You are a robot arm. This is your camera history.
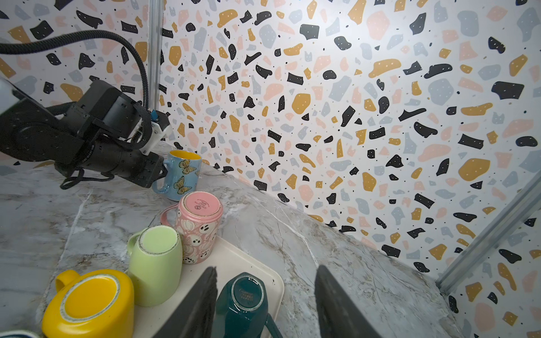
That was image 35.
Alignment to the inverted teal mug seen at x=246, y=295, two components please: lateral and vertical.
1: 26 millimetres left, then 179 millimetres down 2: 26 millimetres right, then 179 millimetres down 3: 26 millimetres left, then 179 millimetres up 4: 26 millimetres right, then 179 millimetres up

1

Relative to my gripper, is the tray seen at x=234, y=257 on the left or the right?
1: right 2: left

2

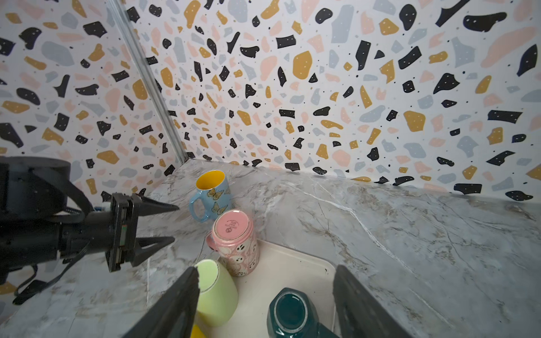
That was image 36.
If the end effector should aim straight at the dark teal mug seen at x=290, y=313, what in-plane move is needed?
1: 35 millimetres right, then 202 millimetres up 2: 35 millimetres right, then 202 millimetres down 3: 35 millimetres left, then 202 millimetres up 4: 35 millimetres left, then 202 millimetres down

2

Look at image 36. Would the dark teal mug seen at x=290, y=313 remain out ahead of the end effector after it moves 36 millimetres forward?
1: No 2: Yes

2

